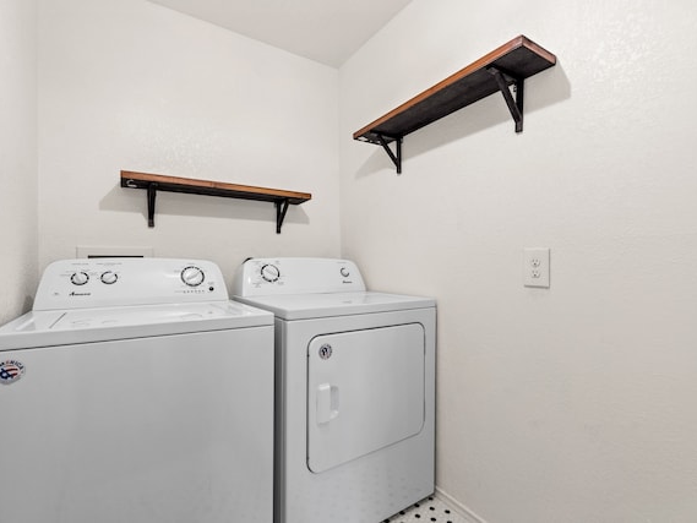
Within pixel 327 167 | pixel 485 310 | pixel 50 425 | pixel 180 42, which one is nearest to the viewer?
pixel 50 425

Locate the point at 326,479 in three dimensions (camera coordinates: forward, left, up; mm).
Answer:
(1253, 79, -788)

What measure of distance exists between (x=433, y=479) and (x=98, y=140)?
2.16 metres

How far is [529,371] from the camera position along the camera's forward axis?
1.20m

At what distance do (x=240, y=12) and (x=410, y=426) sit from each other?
2149 millimetres

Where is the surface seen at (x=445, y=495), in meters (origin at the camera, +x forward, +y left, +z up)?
(1.50, -0.42, -1.01)

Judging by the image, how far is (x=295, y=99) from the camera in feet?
7.02

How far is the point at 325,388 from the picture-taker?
4.03 feet

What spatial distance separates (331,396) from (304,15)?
1.85 metres

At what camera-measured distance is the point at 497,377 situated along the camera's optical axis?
130cm

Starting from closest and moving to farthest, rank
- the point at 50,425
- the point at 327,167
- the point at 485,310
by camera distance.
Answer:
the point at 50,425 → the point at 485,310 → the point at 327,167

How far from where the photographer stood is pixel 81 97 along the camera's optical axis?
157 cm

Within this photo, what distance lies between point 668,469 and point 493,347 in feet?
1.79

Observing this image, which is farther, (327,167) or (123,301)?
(327,167)

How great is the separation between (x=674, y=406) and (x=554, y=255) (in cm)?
49

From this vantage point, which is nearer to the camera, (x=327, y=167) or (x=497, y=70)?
(x=497, y=70)

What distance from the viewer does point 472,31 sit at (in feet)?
4.58

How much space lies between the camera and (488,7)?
1.33 metres

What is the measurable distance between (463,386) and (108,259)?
1.55 metres

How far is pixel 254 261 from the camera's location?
1.70 m

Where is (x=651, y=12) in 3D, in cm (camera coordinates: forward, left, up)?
(91, -80, 66)

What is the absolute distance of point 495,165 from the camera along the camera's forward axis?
1.31 m

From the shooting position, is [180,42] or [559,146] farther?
[180,42]
